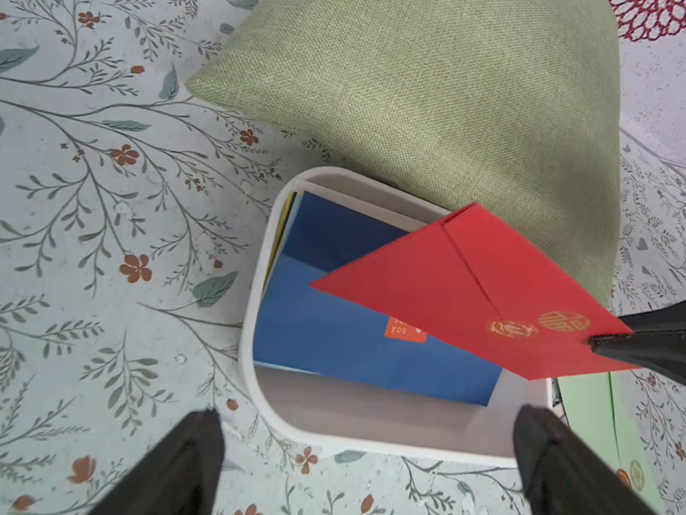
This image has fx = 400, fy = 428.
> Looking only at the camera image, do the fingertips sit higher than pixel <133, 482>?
yes
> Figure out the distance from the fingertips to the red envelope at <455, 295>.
10.4 centimeters
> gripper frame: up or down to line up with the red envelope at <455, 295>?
down
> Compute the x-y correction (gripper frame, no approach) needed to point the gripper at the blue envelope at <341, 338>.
left: 2.5 centimeters, down: 10.8 centimeters
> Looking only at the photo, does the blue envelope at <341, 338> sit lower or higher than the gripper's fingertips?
higher
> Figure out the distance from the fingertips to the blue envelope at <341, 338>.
17.7 centimeters
